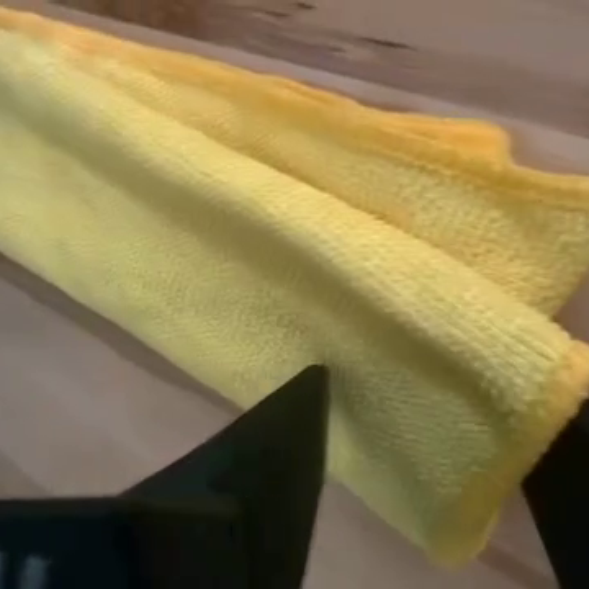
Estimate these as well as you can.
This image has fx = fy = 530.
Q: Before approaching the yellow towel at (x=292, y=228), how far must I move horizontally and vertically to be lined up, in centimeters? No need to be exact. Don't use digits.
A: three centimetres to the left and three centimetres up
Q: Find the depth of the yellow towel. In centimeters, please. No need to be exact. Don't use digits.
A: ten centimetres
